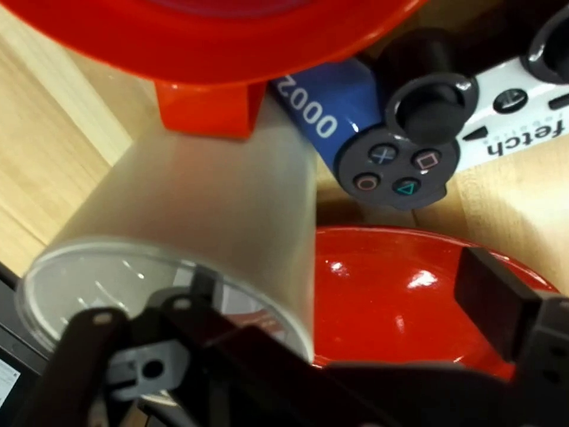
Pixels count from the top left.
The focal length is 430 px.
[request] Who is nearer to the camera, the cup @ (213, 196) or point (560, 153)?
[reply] cup @ (213, 196)
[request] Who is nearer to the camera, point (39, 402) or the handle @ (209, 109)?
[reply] point (39, 402)
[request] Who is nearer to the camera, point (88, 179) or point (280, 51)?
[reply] point (280, 51)
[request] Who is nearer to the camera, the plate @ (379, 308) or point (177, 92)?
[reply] point (177, 92)
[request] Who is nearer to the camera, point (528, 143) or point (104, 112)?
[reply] point (528, 143)
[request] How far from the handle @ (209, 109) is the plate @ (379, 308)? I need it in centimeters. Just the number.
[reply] 21.8
